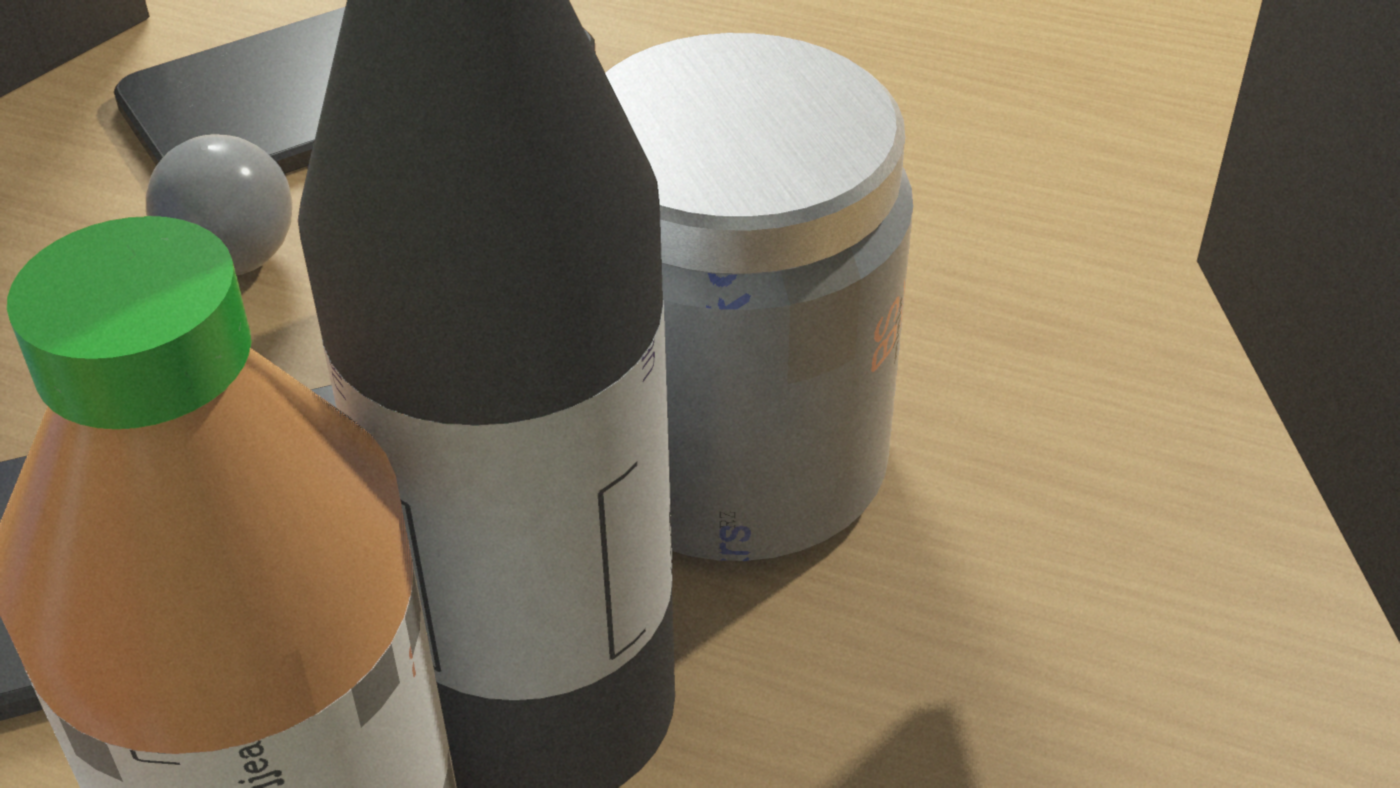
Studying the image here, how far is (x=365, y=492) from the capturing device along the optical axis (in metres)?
0.259

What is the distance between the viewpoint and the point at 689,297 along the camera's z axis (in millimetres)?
344

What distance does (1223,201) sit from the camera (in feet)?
1.123

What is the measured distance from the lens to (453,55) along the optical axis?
243 millimetres

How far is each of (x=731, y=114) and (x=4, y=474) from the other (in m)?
0.203

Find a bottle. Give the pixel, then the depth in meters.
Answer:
[203, 540], 0.238 meters

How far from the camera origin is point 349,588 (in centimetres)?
25.2

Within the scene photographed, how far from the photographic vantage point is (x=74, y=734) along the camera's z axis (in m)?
0.258

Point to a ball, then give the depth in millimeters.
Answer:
(225, 195), 456 millimeters

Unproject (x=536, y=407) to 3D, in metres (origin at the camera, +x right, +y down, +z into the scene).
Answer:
(-0.027, 0.002, 0.275)

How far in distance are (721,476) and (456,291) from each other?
0.430 ft

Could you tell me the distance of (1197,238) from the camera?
0.493 m

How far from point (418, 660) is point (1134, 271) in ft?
0.901

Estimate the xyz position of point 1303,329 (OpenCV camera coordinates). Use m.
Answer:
(0.111, -0.012, 0.311)

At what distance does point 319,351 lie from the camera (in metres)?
0.460

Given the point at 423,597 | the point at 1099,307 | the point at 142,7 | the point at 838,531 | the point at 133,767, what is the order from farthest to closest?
1. the point at 142,7
2. the point at 1099,307
3. the point at 838,531
4. the point at 423,597
5. the point at 133,767

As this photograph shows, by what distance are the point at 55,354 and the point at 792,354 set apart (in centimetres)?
16.9

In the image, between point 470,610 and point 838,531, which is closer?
point 470,610

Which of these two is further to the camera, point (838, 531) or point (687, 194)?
point (838, 531)
